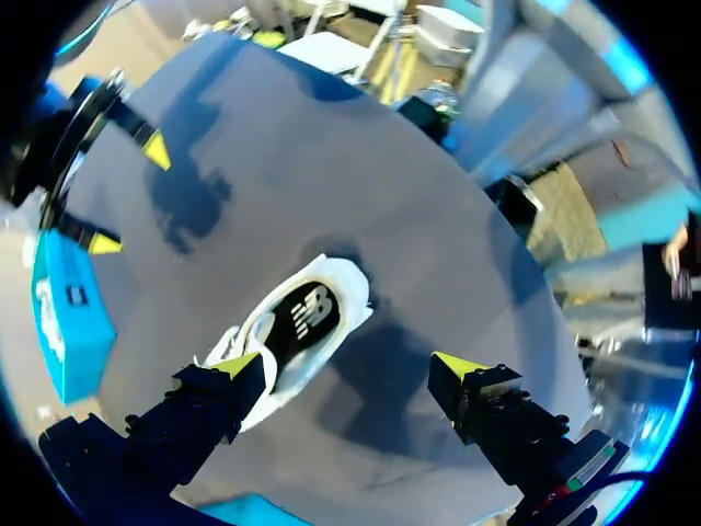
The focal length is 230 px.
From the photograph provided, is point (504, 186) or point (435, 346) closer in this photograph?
point (435, 346)

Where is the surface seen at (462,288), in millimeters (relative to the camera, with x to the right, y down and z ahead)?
(152, 27, 281)

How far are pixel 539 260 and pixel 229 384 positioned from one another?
1578 millimetres

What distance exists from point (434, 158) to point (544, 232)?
1392 mm

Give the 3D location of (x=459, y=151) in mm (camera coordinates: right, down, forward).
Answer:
(341, -358, 588)

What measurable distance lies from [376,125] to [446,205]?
15.8 cm

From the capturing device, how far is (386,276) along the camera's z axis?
281 millimetres

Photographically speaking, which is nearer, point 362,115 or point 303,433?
point 303,433

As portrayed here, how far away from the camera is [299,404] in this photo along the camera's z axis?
26.7 cm

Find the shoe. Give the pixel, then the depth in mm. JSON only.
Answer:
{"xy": [294, 327], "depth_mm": 237}

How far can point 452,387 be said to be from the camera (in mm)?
82

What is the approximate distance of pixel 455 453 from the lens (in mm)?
262

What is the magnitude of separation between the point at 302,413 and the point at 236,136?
1.392 feet

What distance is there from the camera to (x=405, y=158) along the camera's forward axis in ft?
0.96

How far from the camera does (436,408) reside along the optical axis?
0.882 ft

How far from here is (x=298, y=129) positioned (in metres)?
0.29

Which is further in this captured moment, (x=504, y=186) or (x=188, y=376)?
(x=504, y=186)

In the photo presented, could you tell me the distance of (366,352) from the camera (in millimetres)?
274
